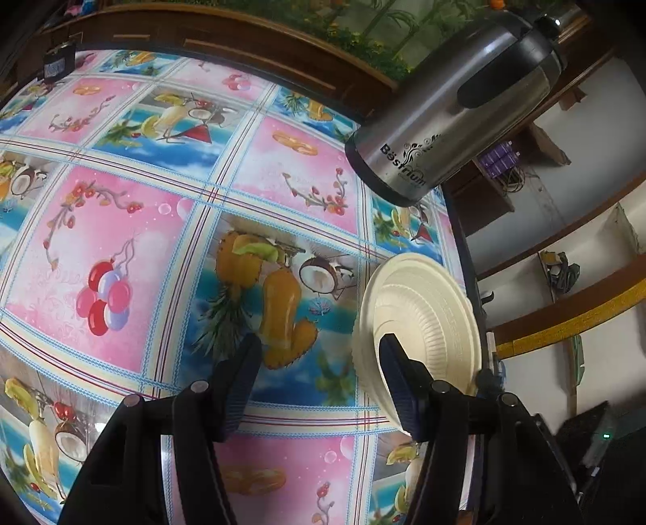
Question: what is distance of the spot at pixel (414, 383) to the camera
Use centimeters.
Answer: about 7.9 centimeters

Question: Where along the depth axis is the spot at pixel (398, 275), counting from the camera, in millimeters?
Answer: about 186 millimeters

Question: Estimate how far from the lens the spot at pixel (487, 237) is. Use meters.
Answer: about 1.228 meters

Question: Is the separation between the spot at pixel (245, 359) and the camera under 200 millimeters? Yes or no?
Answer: yes

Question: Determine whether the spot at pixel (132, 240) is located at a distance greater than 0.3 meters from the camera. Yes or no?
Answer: no

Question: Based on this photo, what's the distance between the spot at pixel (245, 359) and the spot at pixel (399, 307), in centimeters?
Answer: about 15.6 centimeters

